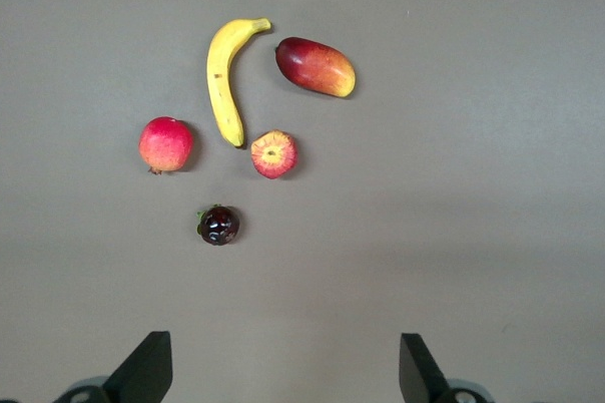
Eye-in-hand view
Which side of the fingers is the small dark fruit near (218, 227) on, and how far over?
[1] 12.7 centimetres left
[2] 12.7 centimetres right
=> 1
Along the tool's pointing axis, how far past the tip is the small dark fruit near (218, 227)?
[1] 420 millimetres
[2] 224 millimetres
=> 1
